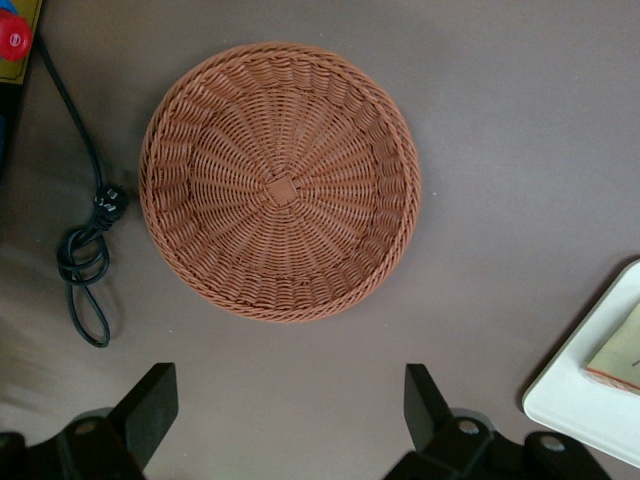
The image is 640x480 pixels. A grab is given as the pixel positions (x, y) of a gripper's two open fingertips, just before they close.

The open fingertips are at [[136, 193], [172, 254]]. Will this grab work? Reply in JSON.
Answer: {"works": false, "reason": "misses"}

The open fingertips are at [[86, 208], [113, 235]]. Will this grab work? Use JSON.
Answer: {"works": true}

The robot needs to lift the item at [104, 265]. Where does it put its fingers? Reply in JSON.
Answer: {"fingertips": [[60, 237], [114, 275]]}

